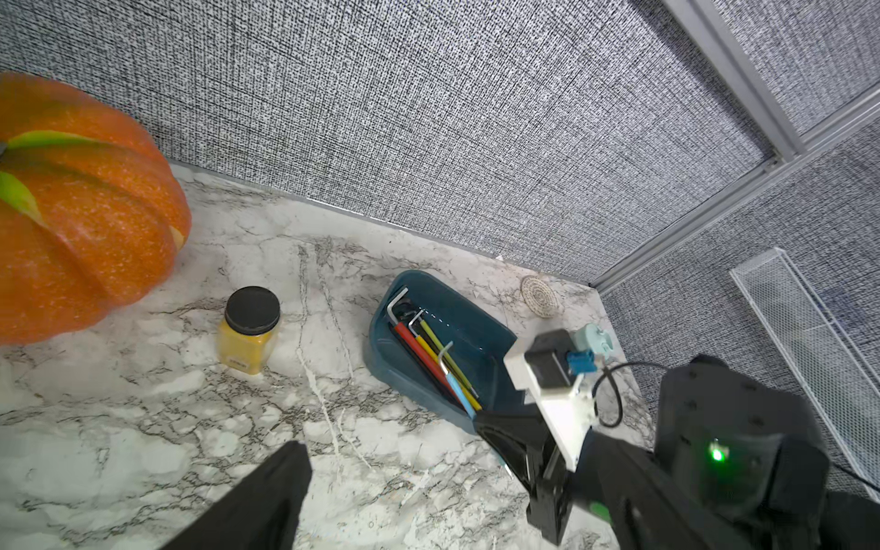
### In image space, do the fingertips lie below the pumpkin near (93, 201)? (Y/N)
Y.

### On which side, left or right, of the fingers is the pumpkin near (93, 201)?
That's left.

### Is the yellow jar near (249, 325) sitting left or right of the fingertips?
Left!

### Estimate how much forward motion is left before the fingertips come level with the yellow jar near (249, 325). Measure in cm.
Estimated 16.3 centimetres.

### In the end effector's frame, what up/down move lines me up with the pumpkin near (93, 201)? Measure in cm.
For the arm to point straight at the pumpkin near (93, 201), its up/down shift in the gripper's frame is 3.3 centimetres up.

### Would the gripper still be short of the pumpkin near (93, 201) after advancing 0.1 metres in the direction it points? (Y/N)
Y

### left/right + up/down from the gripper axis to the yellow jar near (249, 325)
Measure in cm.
The gripper should go 17.7 centimetres to the left and 6.8 centimetres down.

